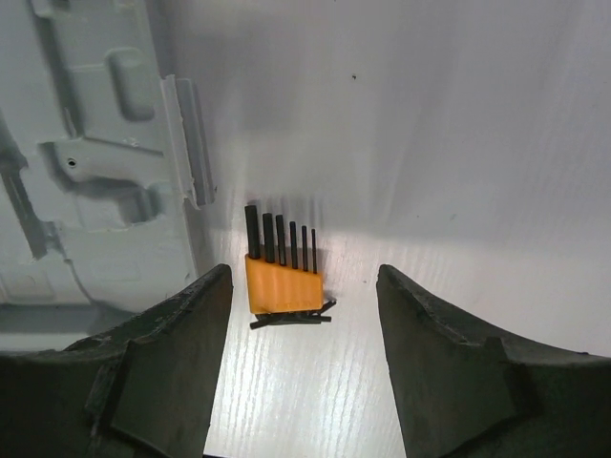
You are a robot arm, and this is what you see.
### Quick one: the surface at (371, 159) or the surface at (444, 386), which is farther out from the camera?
the surface at (371, 159)

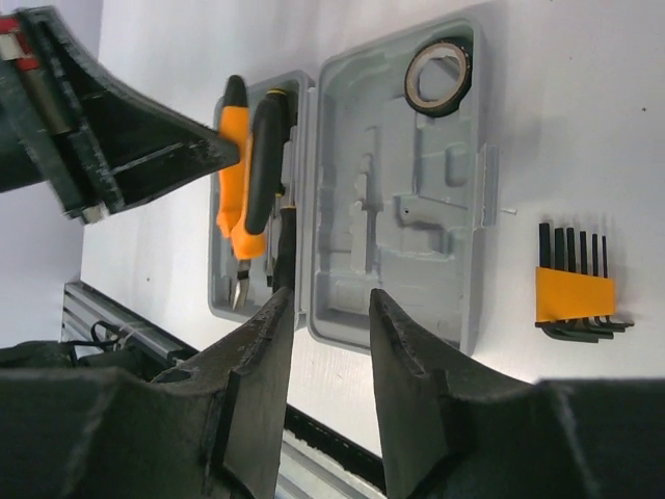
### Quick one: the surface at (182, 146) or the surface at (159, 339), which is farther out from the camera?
the surface at (159, 339)

